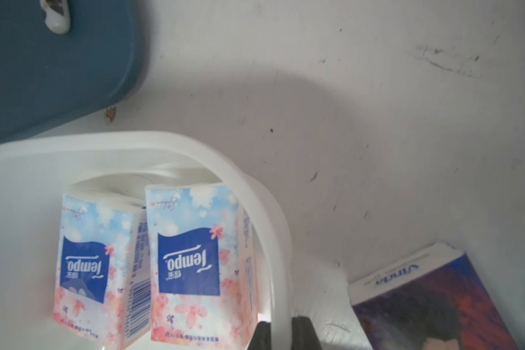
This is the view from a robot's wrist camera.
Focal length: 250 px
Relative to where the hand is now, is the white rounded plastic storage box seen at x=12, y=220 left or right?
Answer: Left.
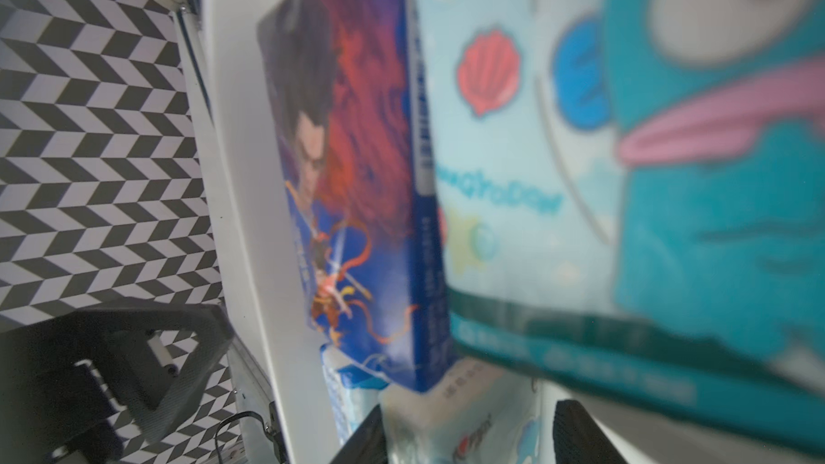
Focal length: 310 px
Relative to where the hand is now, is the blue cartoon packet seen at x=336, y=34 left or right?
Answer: Left.
